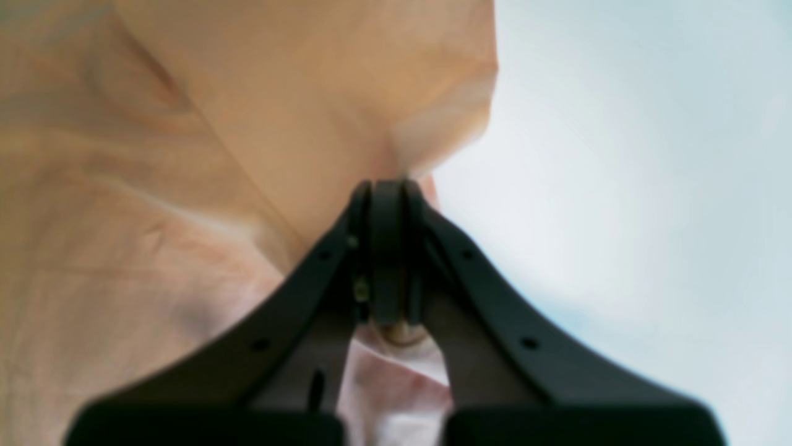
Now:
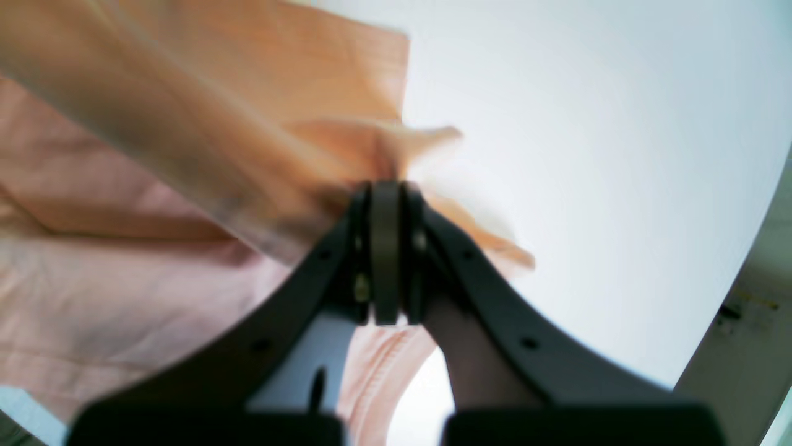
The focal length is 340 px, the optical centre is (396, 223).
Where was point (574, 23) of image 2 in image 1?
[617, 230]
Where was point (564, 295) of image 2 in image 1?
out of view
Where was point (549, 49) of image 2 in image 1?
[579, 282]
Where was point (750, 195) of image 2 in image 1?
out of view
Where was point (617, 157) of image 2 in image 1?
[748, 421]
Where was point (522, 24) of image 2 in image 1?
[526, 257]
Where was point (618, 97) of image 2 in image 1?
[727, 324]
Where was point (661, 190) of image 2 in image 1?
out of view
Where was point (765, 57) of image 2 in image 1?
out of view
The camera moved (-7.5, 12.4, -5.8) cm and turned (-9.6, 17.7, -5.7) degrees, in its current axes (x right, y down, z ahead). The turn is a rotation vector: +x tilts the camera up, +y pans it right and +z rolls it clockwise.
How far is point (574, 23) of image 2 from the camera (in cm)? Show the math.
Match in image 1: (617, 230)
Lens distortion: small
Corrected for the turn = (617, 230) rotated by (9.6, -17.7, 5.7) degrees = (491, 190)
Disparity in y = 190 - 23 = 167 px
Pixels from centre = 190 - 223 = -33 px
Depth = (focal length * move down - pixels from centre * move ahead) / disparity = (340 * 12.4 - (-33) * (-5.8)) / 167 = (4216 - 191.4) / 167 = 4024.6 / 167 = 24.1 cm
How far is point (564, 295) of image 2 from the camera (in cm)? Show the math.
Match in image 1: out of view, so can't triangulate
Estimated depth ≈ 26.4 cm
